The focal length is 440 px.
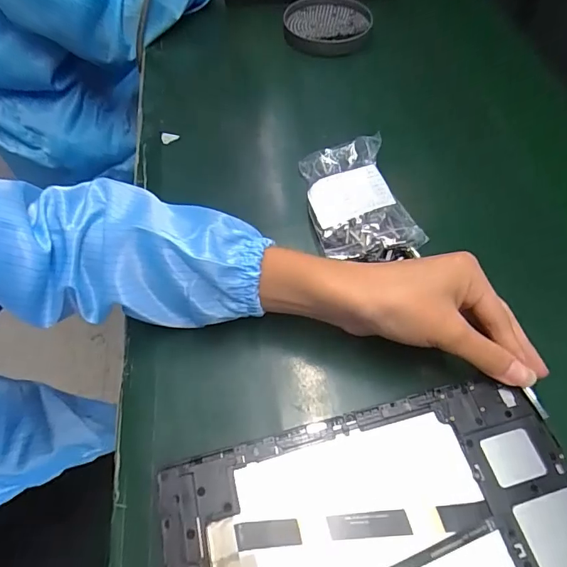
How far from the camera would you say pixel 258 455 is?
0.269 meters

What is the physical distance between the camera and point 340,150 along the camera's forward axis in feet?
1.394

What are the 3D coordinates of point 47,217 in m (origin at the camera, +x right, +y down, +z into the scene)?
(-0.165, -0.046, 0.313)

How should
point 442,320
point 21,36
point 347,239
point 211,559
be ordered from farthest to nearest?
point 21,36, point 347,239, point 442,320, point 211,559

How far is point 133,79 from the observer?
0.661 meters

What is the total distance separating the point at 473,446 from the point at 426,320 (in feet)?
0.272

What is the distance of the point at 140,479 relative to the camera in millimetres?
288

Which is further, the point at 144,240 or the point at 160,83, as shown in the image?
the point at 160,83

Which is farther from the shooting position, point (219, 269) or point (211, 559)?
point (219, 269)

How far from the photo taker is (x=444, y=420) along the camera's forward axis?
277mm

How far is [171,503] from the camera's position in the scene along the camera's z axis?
0.837 ft

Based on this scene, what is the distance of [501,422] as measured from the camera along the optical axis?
0.274m

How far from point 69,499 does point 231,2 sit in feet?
2.190

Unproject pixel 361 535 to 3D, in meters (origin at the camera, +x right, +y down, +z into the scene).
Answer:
(0.044, 0.139, 0.245)

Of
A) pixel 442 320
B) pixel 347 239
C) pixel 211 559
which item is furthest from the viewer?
pixel 347 239

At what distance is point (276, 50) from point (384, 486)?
0.538m

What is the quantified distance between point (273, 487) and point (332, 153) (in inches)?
11.98

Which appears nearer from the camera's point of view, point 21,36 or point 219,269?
point 219,269

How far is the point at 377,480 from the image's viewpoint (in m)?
0.260

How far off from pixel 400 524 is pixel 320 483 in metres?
0.049

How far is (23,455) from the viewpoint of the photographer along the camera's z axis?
13.55 inches

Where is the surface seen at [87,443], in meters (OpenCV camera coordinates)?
(-0.178, 0.146, 0.413)

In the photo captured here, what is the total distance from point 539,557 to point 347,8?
2.090 feet
